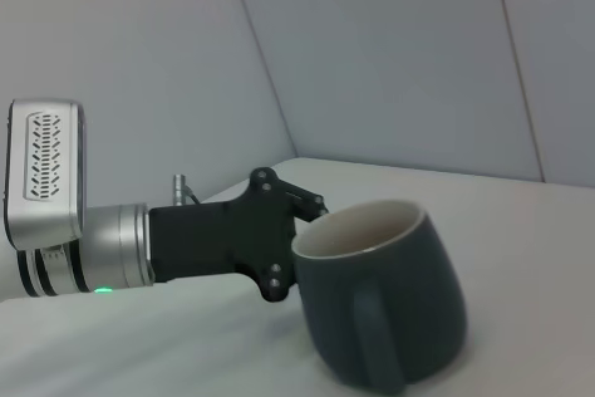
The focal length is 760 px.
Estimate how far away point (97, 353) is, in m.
0.635
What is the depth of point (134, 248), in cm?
48.4
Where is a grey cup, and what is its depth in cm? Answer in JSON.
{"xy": [382, 294], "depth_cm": 41.4}
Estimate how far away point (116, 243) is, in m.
0.483
